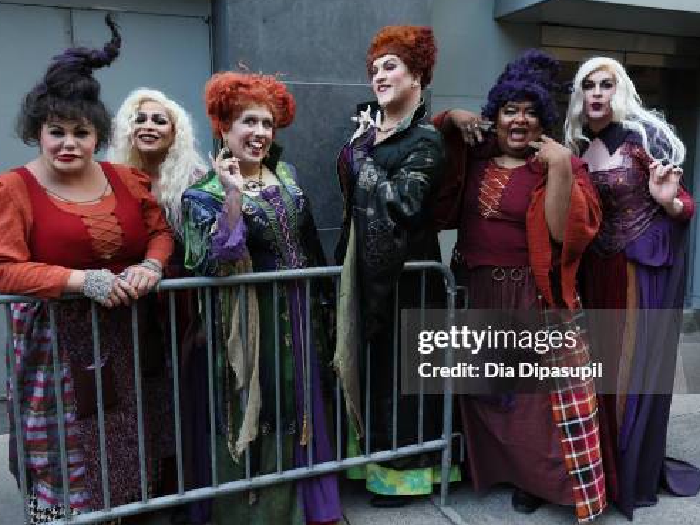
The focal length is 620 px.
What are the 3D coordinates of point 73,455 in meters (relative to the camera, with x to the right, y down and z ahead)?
(-1.02, 0.71, 2.25)

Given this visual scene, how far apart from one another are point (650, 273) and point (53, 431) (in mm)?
2591

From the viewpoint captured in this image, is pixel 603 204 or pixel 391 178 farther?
pixel 603 204

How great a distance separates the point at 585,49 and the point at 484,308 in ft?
11.3

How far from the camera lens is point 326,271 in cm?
244

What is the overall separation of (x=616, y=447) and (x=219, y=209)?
208 centimetres

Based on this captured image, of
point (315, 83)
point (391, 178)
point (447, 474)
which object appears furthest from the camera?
point (315, 83)

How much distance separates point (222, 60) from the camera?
3.68 metres

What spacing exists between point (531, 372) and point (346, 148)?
1263 millimetres

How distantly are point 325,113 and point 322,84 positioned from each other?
0.16 meters

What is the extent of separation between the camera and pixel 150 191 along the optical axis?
8.33ft

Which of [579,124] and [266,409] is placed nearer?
[266,409]

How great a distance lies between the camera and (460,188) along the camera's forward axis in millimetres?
2820

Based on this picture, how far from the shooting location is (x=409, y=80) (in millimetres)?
2515

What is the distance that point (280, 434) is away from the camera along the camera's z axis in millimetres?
2500

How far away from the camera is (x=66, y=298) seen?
2.07 meters

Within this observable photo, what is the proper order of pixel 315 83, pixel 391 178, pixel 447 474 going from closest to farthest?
pixel 391 178 < pixel 447 474 < pixel 315 83

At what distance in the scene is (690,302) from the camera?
21.7 feet

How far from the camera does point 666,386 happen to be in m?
2.90

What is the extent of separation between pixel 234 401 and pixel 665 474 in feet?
6.98

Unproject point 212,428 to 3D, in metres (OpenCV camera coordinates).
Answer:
(-0.53, 0.65, 2.40)

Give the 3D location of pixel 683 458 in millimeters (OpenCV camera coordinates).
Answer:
(1776, 1046, 3407)
